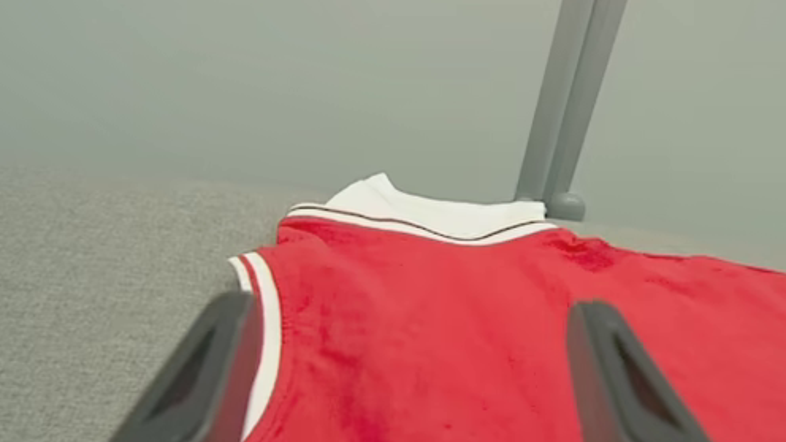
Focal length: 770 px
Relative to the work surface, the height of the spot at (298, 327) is 0 cm.
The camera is 20 cm above the work surface.
